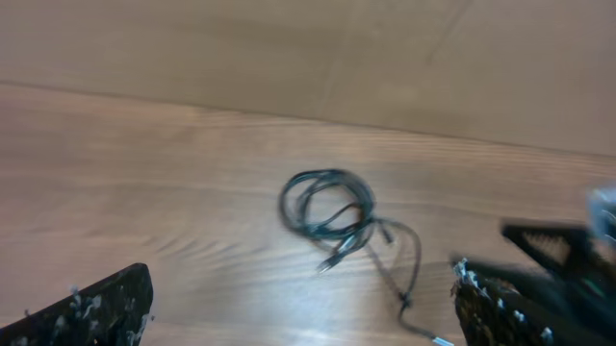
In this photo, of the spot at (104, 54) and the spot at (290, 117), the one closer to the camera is the spot at (104, 54).
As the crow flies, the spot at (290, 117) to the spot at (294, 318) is 362 mm.
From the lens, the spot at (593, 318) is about 218 mm away.
